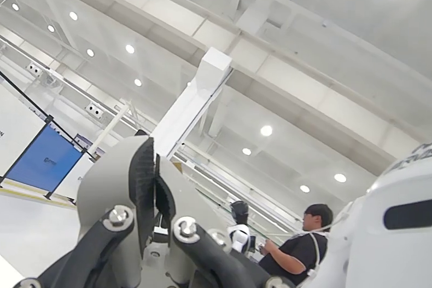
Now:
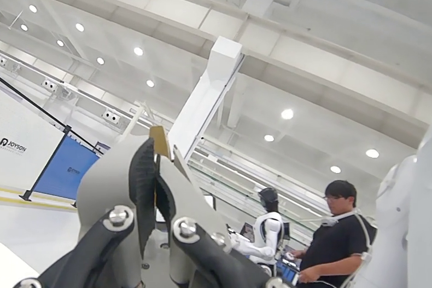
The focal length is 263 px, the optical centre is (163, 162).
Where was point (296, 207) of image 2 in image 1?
[264, 221]
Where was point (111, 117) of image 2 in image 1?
[95, 111]
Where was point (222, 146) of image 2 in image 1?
[201, 154]
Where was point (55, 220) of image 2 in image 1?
[26, 210]
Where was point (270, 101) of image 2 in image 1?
[252, 116]
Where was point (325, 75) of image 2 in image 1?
[305, 98]
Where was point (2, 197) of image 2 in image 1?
out of view
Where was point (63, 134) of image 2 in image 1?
[44, 124]
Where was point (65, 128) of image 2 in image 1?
[47, 117]
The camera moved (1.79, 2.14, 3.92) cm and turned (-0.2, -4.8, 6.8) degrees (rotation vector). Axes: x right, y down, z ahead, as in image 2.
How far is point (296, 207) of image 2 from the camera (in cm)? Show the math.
In image 1: (264, 221)
Lens distortion: small
With the camera's turn undone = (264, 221) rotated by (0.2, 4.8, -6.8) degrees = (297, 208)
Shift in x = 297 - 296 = 1 px, too small to triangulate
Estimated depth ~ 875.6 cm
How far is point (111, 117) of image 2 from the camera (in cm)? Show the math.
In image 1: (95, 111)
Lens distortion: small
With the camera's turn undone = (95, 111) rotated by (0.2, 4.8, -6.8) degrees = (113, 118)
Shift in x = 113 - 111 = 2 px, too small to triangulate
Estimated depth ~ 897.0 cm
